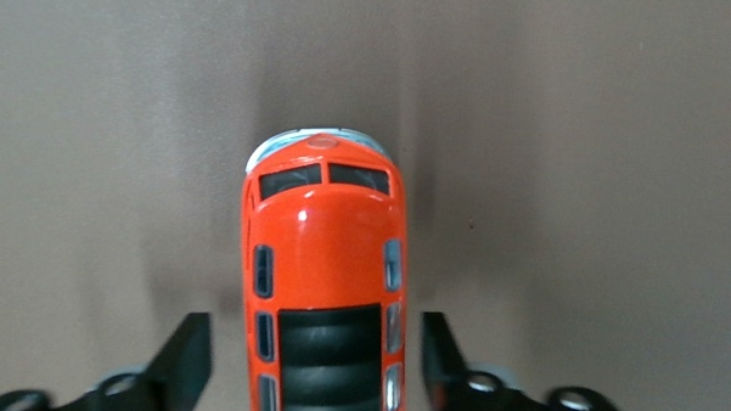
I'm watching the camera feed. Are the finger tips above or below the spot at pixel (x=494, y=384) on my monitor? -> The finger tips appear above the spot at pixel (x=494, y=384) in the image.
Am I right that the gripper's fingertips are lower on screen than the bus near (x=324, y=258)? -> Yes.
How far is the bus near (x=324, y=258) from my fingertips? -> Something like 0.055 m.
